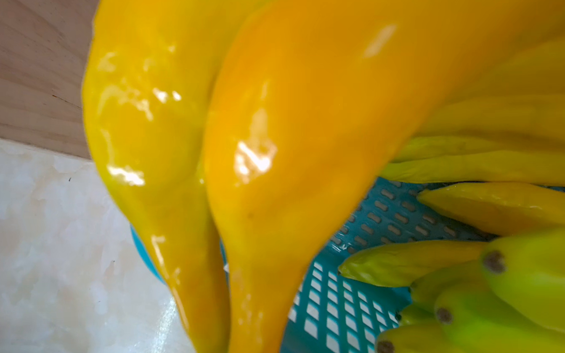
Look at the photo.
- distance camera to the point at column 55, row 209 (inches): 8.8
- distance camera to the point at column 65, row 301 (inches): 8.4
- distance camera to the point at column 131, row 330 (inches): 8.2
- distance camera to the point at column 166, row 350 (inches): 8.2
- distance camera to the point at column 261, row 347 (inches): 2.5
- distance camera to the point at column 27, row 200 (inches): 8.8
